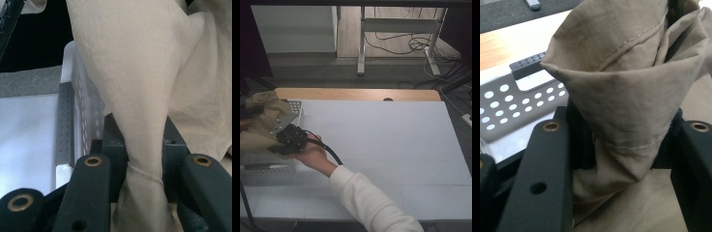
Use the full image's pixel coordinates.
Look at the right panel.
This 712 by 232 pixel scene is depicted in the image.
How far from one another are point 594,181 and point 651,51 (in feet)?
0.19

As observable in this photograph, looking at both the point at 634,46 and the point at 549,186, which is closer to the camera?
the point at 549,186

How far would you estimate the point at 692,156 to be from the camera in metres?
0.07

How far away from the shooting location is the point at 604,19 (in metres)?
0.08

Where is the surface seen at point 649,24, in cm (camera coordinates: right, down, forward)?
(2.1, -3.5, 8.0)

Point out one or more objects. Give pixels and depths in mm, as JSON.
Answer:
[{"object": "basket", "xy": [487, 109], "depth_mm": 208}, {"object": "tan cloth", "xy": [631, 91], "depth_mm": 64}]

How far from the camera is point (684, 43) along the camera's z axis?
9.1cm

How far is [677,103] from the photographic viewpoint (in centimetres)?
7.3

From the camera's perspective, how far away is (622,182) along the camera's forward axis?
84 millimetres

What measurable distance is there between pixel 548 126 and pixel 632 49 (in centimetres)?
4.4

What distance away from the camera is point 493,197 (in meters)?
0.06

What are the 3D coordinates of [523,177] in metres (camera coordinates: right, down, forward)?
(-0.020, 0.017, 0.059)

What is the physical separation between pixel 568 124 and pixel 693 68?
5.1 centimetres

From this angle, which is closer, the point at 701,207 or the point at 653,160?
the point at 701,207

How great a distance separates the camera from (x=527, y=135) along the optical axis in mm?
258

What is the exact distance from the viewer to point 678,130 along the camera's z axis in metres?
0.08
